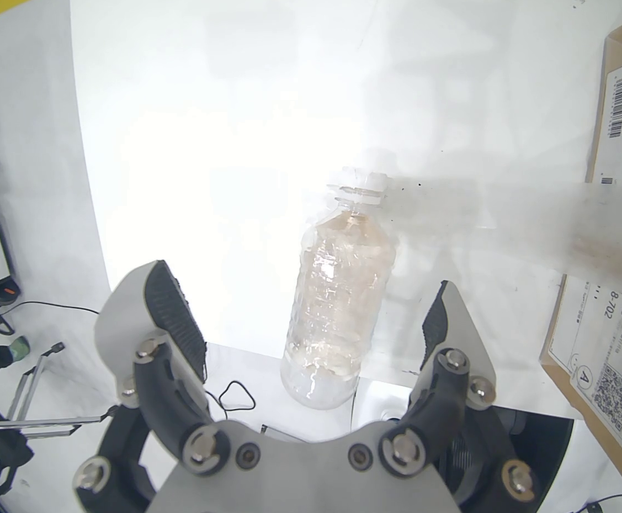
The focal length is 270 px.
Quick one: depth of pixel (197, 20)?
Approximately 20.0 cm.
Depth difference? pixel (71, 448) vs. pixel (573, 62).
Approximately 147.8 cm.
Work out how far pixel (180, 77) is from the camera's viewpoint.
Approximately 21.6 cm.
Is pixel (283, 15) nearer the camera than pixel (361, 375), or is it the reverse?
Pixel (283, 15).
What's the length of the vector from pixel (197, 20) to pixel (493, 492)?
Approximately 31.1 cm.
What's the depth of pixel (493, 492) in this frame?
Approximately 5.8 cm.
